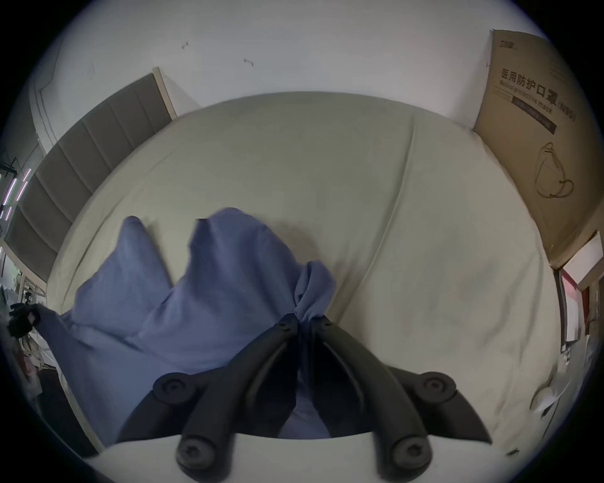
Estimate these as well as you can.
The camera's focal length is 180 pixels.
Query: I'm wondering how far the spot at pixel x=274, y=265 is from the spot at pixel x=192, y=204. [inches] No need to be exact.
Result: about 6 inches
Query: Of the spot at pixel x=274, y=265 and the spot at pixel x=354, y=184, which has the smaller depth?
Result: the spot at pixel x=274, y=265
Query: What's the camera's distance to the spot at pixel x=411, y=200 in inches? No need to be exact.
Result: about 7 inches
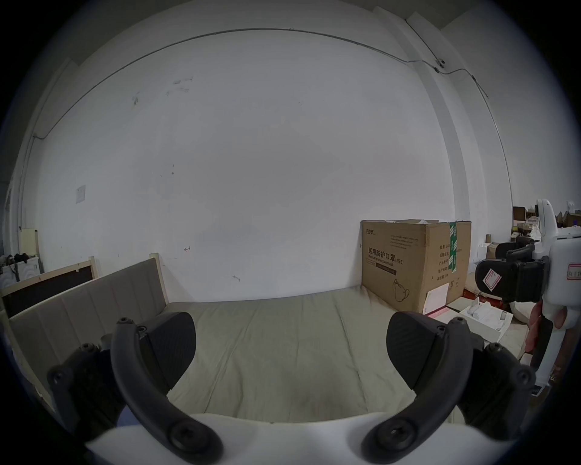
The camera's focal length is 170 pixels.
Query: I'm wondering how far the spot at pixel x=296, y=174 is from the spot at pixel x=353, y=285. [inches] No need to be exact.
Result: about 37 inches
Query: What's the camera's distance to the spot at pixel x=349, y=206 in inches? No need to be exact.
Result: about 47 inches
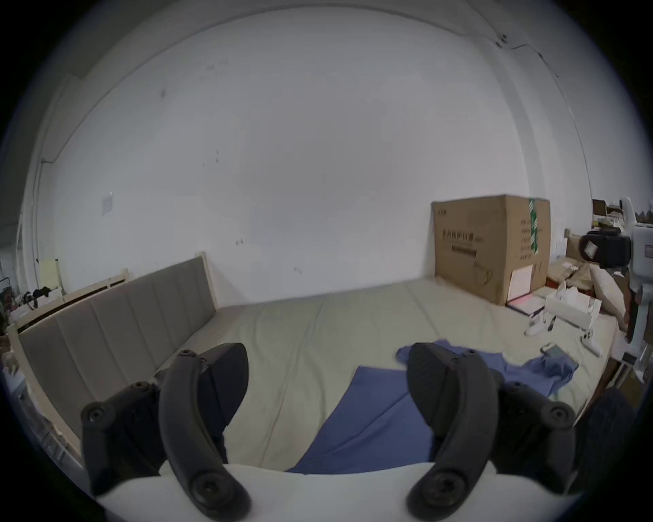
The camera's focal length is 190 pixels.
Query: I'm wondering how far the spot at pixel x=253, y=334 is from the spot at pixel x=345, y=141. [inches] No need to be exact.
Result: about 46 inches
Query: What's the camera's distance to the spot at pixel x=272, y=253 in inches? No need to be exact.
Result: about 44 inches
